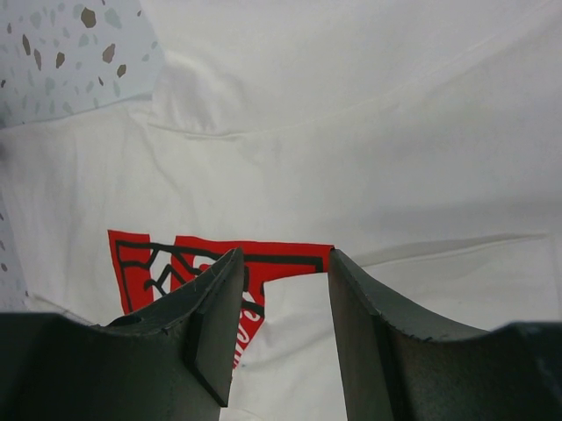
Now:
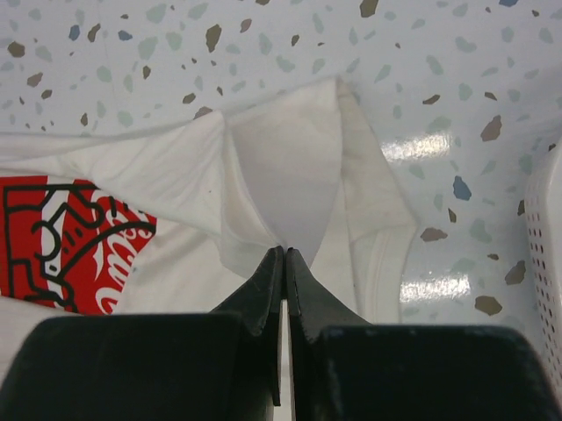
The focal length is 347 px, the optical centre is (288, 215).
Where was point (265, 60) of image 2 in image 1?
out of view
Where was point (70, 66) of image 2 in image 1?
[139, 30]
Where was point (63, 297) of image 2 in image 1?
hidden
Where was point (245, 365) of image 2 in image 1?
on the gripper
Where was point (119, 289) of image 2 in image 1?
hidden
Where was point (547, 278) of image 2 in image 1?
out of view
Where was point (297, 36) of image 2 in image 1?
out of view
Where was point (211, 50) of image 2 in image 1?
out of view
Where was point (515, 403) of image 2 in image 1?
on the gripper
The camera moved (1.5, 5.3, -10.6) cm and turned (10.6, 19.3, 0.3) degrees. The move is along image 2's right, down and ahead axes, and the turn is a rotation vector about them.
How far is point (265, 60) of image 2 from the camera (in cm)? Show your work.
Match in image 1: out of view, so can't triangulate
Depth by eye ≈ 30.9 cm
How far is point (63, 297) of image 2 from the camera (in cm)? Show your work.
Match in image 1: hidden, so can't triangulate
Depth by eye ≈ 36.1 cm
